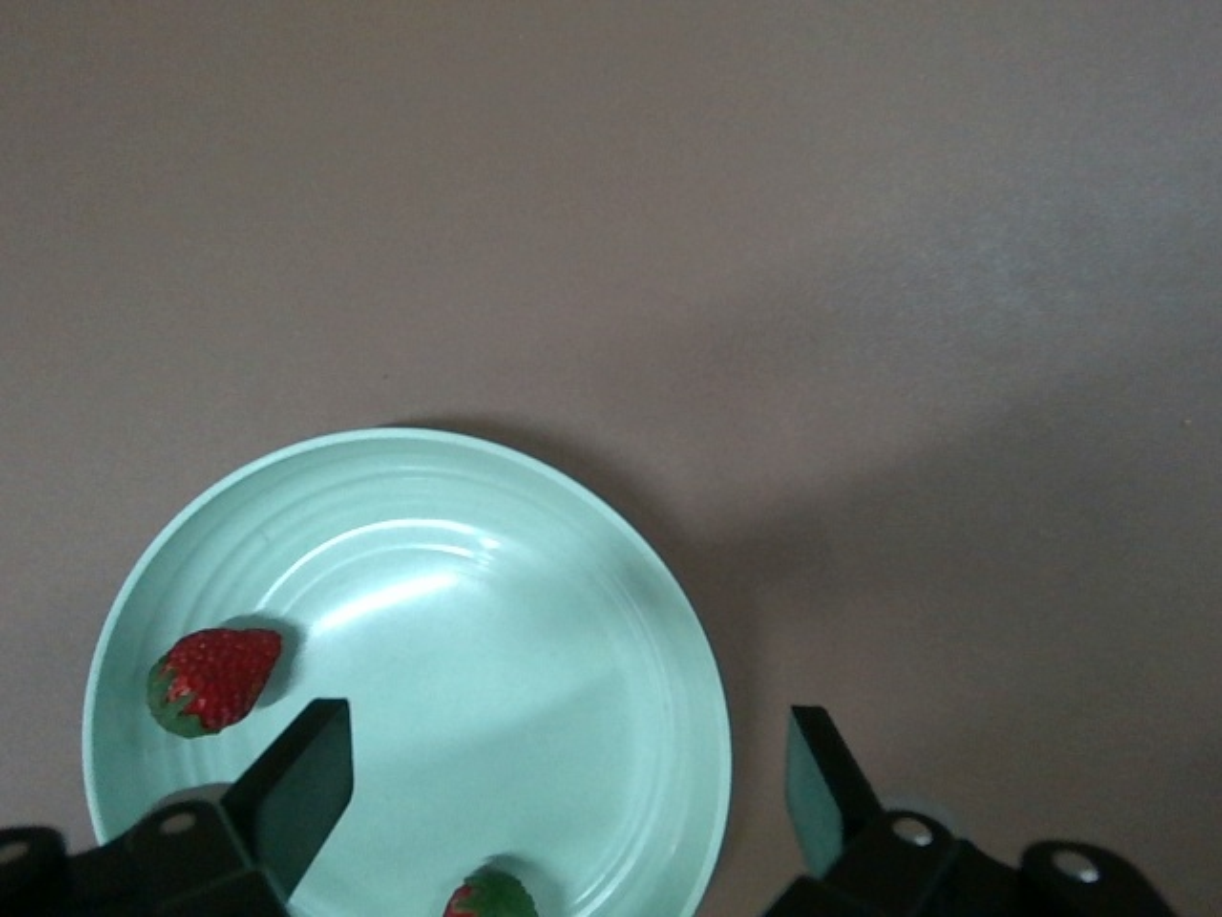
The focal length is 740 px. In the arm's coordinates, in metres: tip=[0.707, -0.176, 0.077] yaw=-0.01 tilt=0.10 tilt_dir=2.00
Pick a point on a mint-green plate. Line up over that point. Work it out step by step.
Mint-green plate: at (516, 650)
Going straight down, the gripper lands at: (595, 662)
Offset right in the picture ≈ -0.026 m
Offset up in the picture ≈ 0.003 m
Picture right, in the arm's axes = (cos(yaw), sin(yaw)) = (cos(-0.01), sin(-0.01)) = (1.000, -0.010)
Picture up, in the arm's axes = (-sin(yaw), cos(yaw)) = (0.010, 1.000)
Move = offset right × picture right + offset up × picture up = -0.026 × (1.000, -0.010) + 0.003 × (0.010, 1.000) = (-0.026, 0.003) m
New position = tip + move = (0.707, -0.176) + (-0.026, 0.003) = (0.681, -0.173) m
Length of the move = √((-0.026)² + 0.003²) = 0.026 m
Already lined up (within 0.02 m)? 0.026 ≥ 0.02, so no
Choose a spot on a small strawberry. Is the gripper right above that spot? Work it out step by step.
Small strawberry: at (205, 682)
Going straight down, the gripper lands at: (595, 662)
Offset right in the picture ≈ -0.115 m
Offset up in the picture ≈ -0.001 m
Picture right, in the arm's axes = (cos(yaw), sin(yaw)) = (cos(-0.01), sin(-0.01)) = (1.000, -0.010)
Picture up, in the arm's axes = (-sin(yaw), cos(yaw)) = (0.010, 1.000)
Move = offset right × picture right + offset up × picture up = -0.115 × (1.000, -0.010) + (-0.001) × (0.010, 1.000) = (-0.115, 0.000) m
New position = tip + move = (0.707, -0.176) + (-0.115, 0.000) = (0.592, -0.176) m
Length of the move = √((-0.115)² + 0.000²) = 0.115 m
Lined up (within 0.02 m)? 0.115 ≥ 0.02, so no
